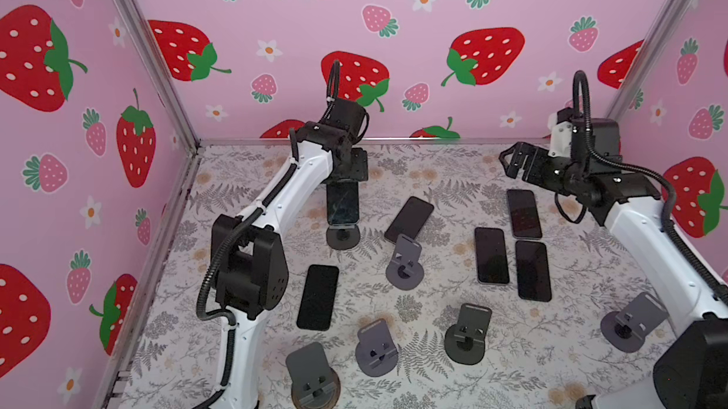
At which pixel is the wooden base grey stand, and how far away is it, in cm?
(313, 374), 75.2 cm
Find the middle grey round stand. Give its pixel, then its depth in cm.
(405, 270), 92.0 cm
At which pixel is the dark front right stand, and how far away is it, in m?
(465, 341), 0.825 m
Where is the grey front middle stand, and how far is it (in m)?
(377, 354), 0.805 m
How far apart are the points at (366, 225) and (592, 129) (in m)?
0.575
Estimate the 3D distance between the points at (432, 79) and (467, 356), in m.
0.674
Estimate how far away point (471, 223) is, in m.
1.063
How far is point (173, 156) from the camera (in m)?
1.212
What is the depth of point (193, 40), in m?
1.018
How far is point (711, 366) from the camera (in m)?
0.423
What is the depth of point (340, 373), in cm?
83.5
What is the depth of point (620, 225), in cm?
56.4
